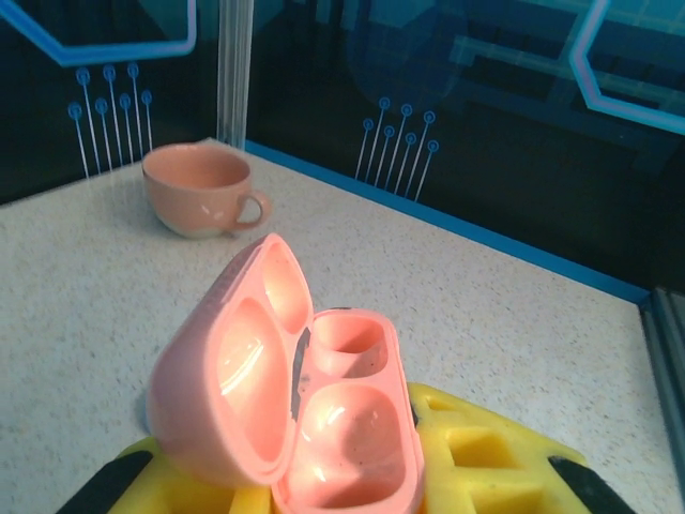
### Do you see an open pink case anywhere? Write 1 for yes and 0 for no.
1

### So how far away from us is the spot at (532, 59) in this picture? Reply in plain English.
It's 530 millimeters away.

### Say the depth of the spot at (650, 353). Reply in plain English.
I'd say 469 millimeters.

